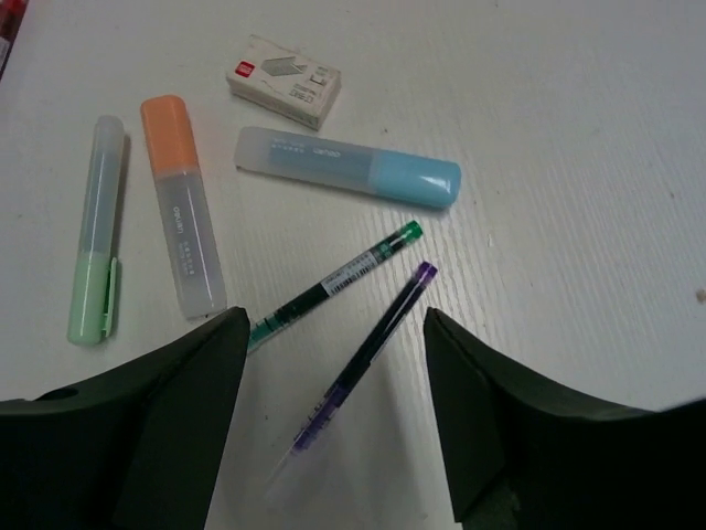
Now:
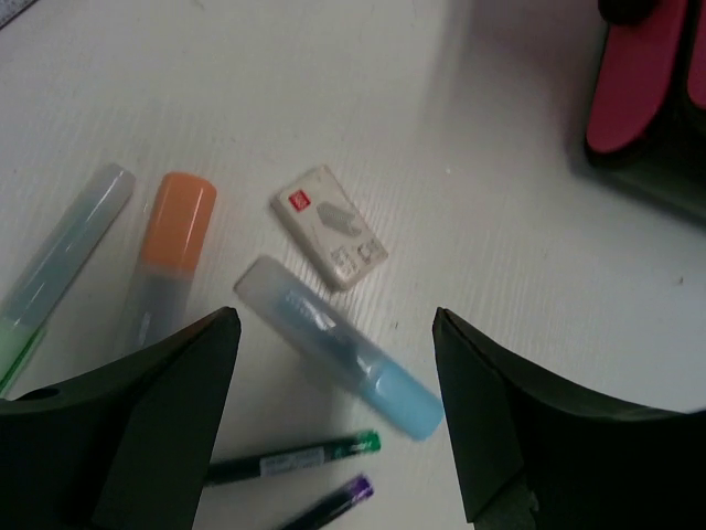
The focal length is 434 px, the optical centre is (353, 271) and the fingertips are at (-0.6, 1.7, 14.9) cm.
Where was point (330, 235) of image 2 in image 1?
[281, 80]
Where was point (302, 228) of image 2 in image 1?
[257, 87]
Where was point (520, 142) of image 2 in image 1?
out of view
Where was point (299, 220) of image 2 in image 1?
[251, 83]
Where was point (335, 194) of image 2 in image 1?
[271, 50]
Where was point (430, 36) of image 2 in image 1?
out of view
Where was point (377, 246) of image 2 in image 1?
[326, 69]
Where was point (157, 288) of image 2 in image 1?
[175, 187]
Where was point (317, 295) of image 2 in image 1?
[301, 135]
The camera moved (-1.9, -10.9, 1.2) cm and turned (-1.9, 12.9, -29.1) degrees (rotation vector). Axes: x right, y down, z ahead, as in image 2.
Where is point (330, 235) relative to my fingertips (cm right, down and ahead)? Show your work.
In image 1: (281, 80)
Lens distortion: small
With the camera's turn undone = (281, 80) rotated by (1.9, -12.9, 29.1) degrees = (292, 19)
Disparity in y = 19 - 235 = -216 px
Pixels from centre = 19 - 271 = -252 px
Depth = (focal length * move down - pixels from centre * move ahead) / disparity = (434 * (-10.9) - (-252) * 1.2) / (-216) = (-4730.6 - (-302.4)) / (-216) = -4428.2 / (-216) = 20.5 cm
Right of the camera = (x - centre x) * depth / focal length = (330 - 353) * 20.5 / 434 = -1.1 cm
Down from the camera = (y - centre y) * depth / focal length = (235 - 271) * 20.5 / 434 = -1.7 cm
Offset = (right, down, depth) - fingertips = (-1.1, -1.7, 20.5) - (-0.6, 1.7, 14.9) = (-0.5, -3.4, 5.6) cm
If I closed now, would that point be between the fingertips? no
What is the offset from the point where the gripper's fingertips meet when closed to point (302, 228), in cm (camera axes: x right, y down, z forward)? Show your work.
In image 1: (257, 87)
Lens distortion: small
With the camera's turn undone = (257, 87) rotated by (1.9, -12.9, 29.1) degrees = (266, 10)
Disparity in y = 10 - 228 = -218 px
Pixels from centre = 10 - 271 = -261 px
Depth = (focal length * move down - pixels from centre * move ahead) / disparity = (434 * (-10.9) - (-261) * 1.2) / (-218) = (-4730.6 - (-313.2)) / (-218) = -4417.4 / (-218) = 20.3 cm
Right of the camera = (x - centre x) * depth / focal length = (302 - 353) * 20.3 / 434 = -2.4 cm
Down from the camera = (y - centre y) * depth / focal length = (228 - 271) * 20.3 / 434 = -2.0 cm
Offset = (right, down, depth) - fingertips = (-2.4, -2.0, 20.3) - (-0.6, 1.7, 14.9) = (-1.8, -3.7, 5.4) cm
If I closed now, would that point be between the fingertips? no
